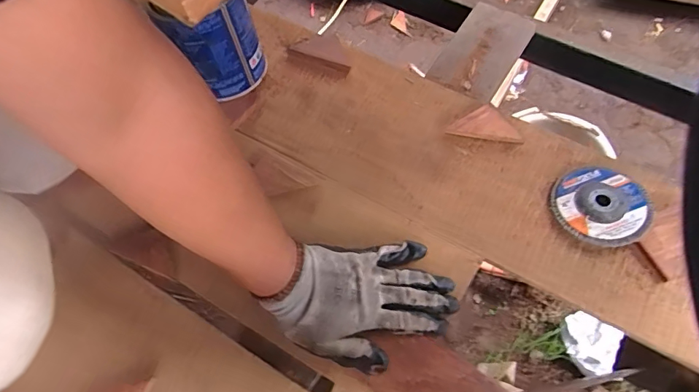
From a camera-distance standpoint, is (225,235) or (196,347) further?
(196,347)

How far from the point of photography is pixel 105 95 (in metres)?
0.226

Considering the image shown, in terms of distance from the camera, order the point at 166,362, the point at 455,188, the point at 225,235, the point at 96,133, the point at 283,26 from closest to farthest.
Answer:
the point at 96,133 → the point at 225,235 → the point at 166,362 → the point at 455,188 → the point at 283,26

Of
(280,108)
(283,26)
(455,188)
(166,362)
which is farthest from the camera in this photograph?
(283,26)

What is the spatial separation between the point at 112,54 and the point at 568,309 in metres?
1.144

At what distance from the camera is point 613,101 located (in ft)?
4.427

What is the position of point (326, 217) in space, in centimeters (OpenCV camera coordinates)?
(-2.6, 2.4, 52.3)

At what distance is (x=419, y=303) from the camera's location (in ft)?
1.443

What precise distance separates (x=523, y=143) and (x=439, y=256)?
170mm

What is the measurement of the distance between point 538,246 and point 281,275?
275mm

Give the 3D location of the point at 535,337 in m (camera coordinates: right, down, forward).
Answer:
(0.457, 0.348, 1.126)

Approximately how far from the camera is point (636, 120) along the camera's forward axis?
1.330 metres

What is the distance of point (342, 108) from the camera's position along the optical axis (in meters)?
0.578

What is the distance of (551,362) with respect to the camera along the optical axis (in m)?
1.088

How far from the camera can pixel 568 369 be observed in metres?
1.072

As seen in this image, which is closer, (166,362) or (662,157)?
(166,362)

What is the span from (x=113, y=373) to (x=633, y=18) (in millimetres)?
1710

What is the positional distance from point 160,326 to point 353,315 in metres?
0.206

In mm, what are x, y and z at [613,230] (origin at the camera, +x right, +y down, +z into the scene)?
(270, 35, 469)

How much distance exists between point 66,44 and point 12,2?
0.026 metres

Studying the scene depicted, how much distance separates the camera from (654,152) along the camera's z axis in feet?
4.292

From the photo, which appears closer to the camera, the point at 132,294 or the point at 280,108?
the point at 132,294

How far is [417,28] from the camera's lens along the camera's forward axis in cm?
157.1
